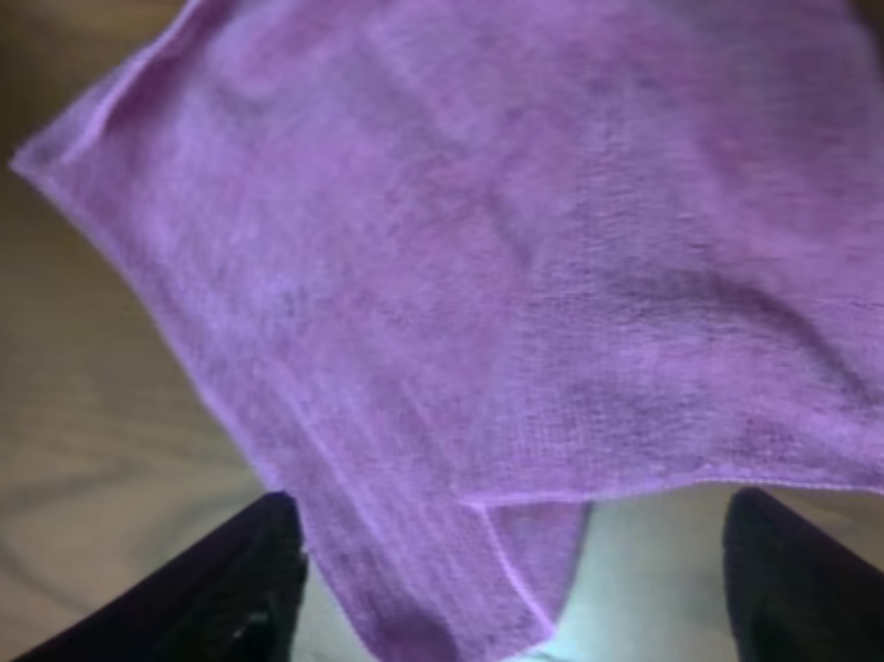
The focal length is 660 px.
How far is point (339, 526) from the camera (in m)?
0.259
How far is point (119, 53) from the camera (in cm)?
26.6
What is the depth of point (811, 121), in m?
0.205
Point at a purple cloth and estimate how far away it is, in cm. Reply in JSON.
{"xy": [481, 180], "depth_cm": 23.3}
